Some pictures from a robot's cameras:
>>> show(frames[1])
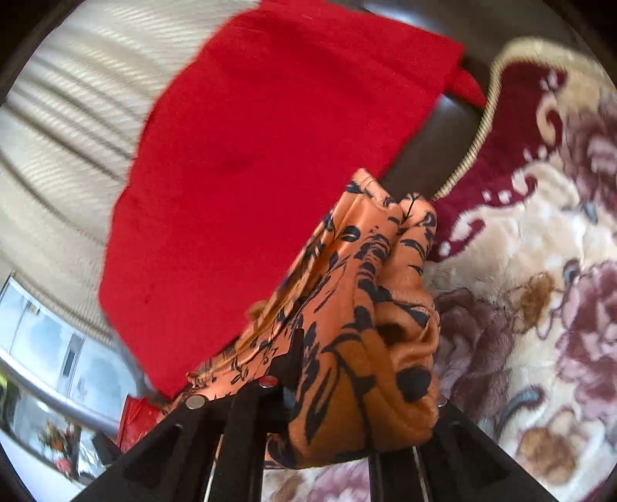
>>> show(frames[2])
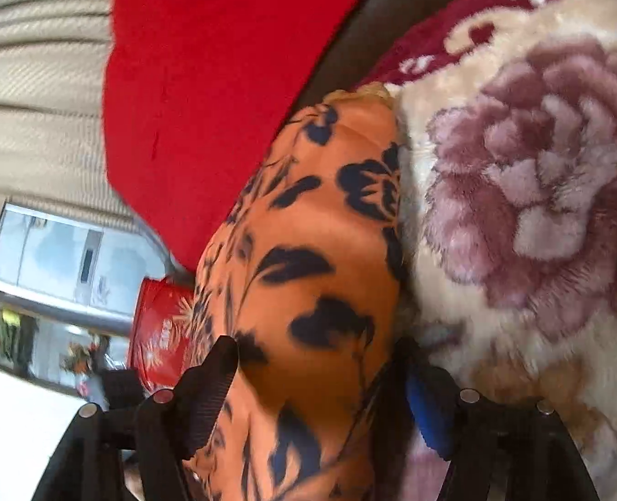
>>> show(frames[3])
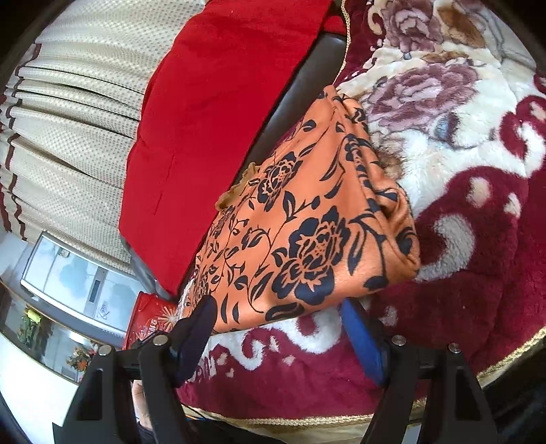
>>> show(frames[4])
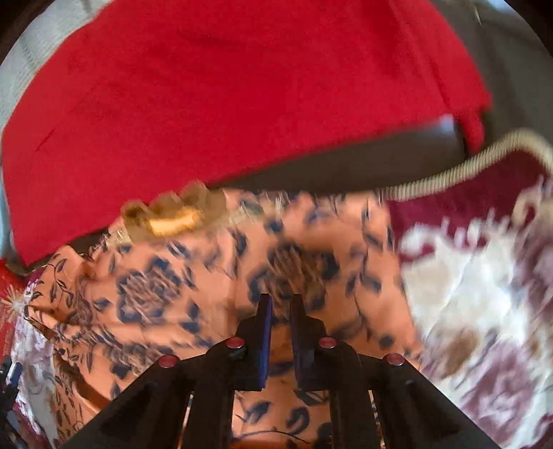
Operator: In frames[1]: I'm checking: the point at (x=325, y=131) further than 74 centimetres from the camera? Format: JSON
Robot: {"estimate": false}
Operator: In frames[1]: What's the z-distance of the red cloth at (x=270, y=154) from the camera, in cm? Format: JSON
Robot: {"estimate_cm": 33.8}
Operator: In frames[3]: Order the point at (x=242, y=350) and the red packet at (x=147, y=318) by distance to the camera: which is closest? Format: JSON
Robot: {"estimate": "point at (x=242, y=350)"}
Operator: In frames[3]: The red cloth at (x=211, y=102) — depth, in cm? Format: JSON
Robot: {"estimate_cm": 47.8}
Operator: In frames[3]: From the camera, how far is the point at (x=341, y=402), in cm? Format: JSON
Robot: {"estimate_cm": 11.6}
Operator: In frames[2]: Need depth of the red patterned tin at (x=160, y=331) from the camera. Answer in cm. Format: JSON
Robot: {"estimate_cm": 70.2}
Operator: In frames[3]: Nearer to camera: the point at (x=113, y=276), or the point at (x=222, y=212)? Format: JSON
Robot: {"estimate": "point at (x=222, y=212)"}
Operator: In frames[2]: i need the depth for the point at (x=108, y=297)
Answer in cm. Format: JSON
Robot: {"estimate_cm": 120.5}
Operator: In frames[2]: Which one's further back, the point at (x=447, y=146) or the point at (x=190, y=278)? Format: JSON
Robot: {"estimate": "point at (x=190, y=278)"}
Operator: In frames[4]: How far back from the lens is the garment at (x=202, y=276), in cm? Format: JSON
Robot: {"estimate_cm": 17.6}
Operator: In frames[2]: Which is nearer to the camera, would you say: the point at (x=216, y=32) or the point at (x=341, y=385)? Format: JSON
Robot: {"estimate": "point at (x=341, y=385)"}
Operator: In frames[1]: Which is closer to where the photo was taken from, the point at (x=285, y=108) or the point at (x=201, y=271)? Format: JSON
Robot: {"estimate": "point at (x=285, y=108)"}
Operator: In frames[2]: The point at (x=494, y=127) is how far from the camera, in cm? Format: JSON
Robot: {"estimate_cm": 11.2}
